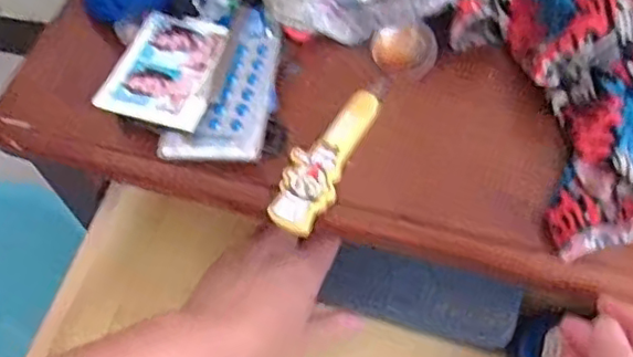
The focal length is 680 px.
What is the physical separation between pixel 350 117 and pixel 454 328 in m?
0.17

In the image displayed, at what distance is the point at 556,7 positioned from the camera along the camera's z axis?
381 mm

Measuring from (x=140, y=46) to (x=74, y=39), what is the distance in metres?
0.07

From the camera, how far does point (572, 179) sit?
364 millimetres

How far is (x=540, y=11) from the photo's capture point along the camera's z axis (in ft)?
1.28

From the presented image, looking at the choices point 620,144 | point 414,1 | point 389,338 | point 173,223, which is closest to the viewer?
point 620,144

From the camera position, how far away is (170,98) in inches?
15.41

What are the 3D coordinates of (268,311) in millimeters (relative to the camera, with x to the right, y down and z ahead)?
(-28, 79, 405)

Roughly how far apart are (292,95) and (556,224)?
17.4 centimetres

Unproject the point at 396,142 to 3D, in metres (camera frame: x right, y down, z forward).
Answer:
(0.050, -0.023, 0.425)

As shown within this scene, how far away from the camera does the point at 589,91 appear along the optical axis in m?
0.38

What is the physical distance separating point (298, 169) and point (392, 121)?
8.0 cm

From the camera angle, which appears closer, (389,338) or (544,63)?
(544,63)

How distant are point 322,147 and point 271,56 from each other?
0.07 m

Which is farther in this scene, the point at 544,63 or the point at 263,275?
the point at 263,275

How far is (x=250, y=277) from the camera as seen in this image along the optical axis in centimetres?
41.3

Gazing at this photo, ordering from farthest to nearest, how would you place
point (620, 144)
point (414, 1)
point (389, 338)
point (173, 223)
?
1. point (173, 223)
2. point (389, 338)
3. point (414, 1)
4. point (620, 144)

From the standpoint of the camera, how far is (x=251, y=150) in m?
0.38

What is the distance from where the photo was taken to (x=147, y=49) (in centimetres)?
41.2

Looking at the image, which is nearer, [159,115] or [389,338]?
[159,115]

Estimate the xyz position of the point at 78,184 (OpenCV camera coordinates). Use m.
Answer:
(-0.169, 0.004, 0.487)

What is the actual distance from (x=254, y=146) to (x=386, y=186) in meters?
0.10

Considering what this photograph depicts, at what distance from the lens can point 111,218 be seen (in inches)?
19.00
